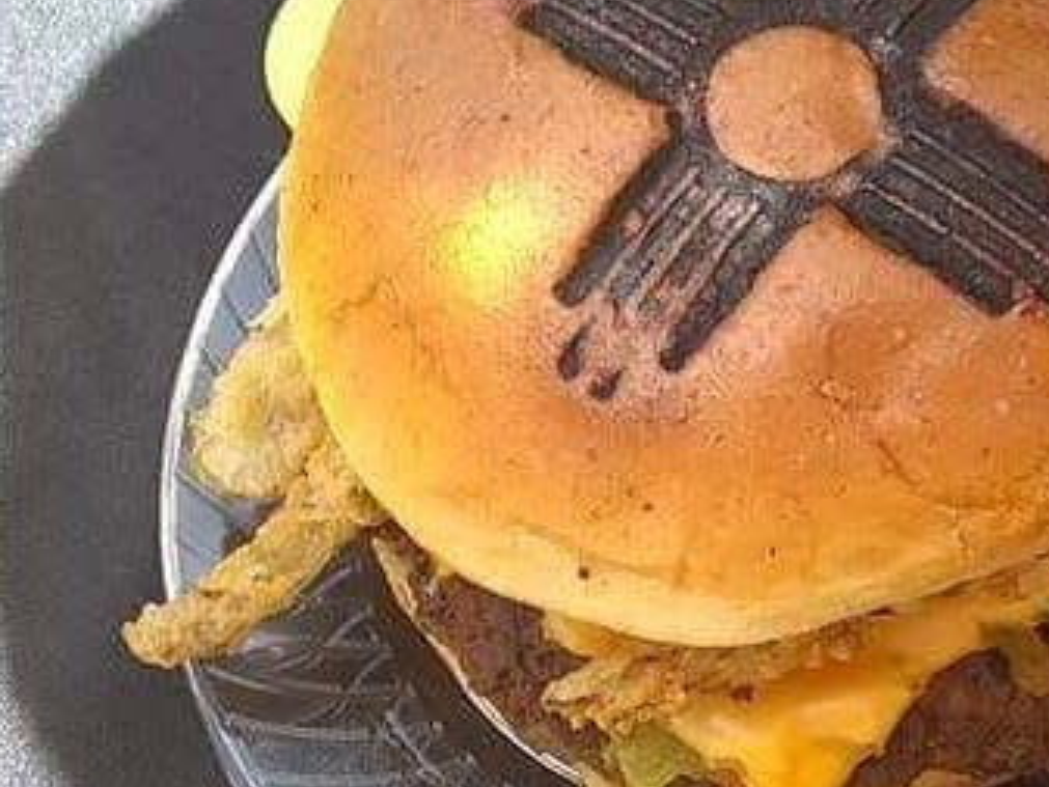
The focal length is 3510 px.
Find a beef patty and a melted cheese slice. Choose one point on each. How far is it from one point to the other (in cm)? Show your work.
Beef patty: at (929, 726), depth: about 49.0 cm
Melted cheese slice: at (842, 701), depth: about 48.2 cm
Gap in the image plane: about 1.3 cm
Depth gap = 49.0 - 48.2 = 0.8 cm
Straight-line distance = sqrt(gap in the image plane^2 + depth gap^2) = sqrt(1.3^2 + 0.8^2) = 1.5 cm
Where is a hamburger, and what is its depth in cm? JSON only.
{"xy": [779, 303], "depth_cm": 44.5}
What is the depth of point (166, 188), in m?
0.587
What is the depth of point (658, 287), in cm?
44.7
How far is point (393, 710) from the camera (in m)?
0.528
